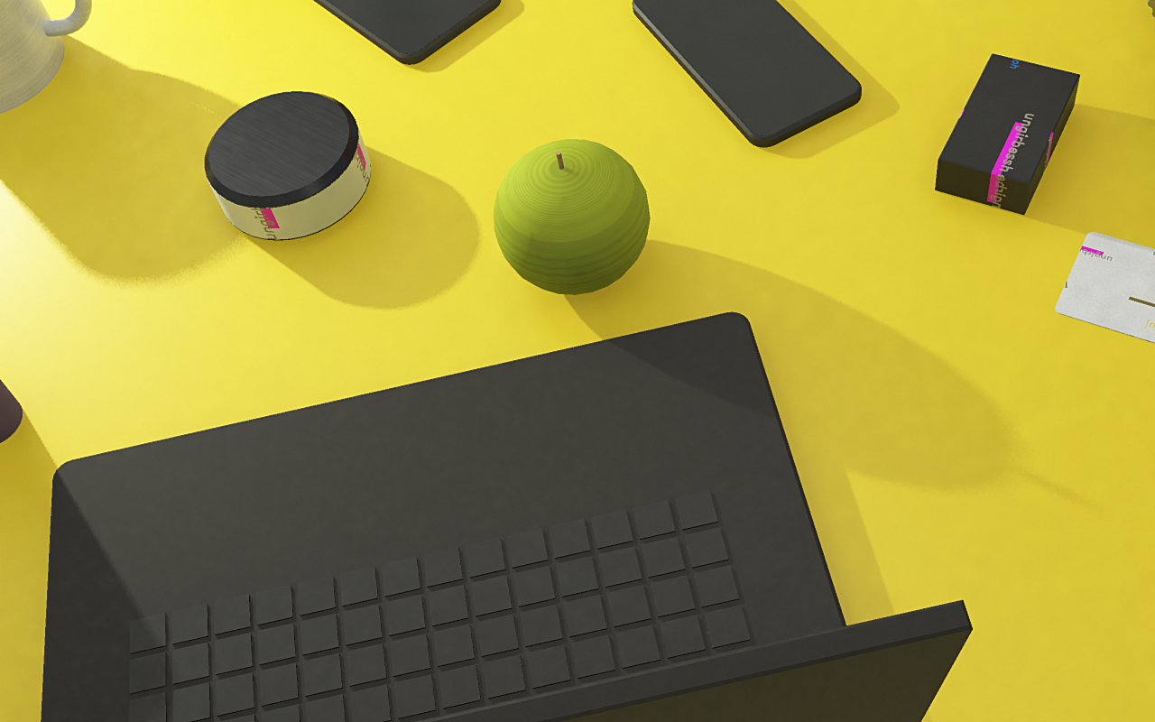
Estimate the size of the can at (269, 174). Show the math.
Real size ~ 8.2 cm
Edge pixels: (219, 200), (358, 130)
Apparent size = sqrt((358 - 219)**2 + (200 - 130)**2) = 156 px
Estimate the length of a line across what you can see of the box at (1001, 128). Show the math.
Real size ~ 5.0 cm
Edge pixels: (962, 111), (1052, 152)
Apparent size = sqrt((1052 - 962)**2 + (152 - 111)**2) = 99 px
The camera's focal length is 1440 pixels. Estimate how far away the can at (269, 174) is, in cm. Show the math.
Distance = focal length * real size / apparent size = 1440 * 8.2 / 156 = 75.7 cm
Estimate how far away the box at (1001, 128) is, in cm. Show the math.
Distance = focal length * real size / apparent size = 1440 * 5.0 / 99 = 72.7 cm
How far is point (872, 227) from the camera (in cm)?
72.6
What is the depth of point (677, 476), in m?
0.643
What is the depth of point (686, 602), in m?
0.606
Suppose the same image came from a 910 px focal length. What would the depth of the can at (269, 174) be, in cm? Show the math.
Distance = focal length * real size / apparent size = 910 * 8.2 / 156 = 47.8 cm
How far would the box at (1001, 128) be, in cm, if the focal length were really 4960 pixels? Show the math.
Distance = focal length * real size / apparent size = 4960 * 5.0 / 99 = 250.5 cm
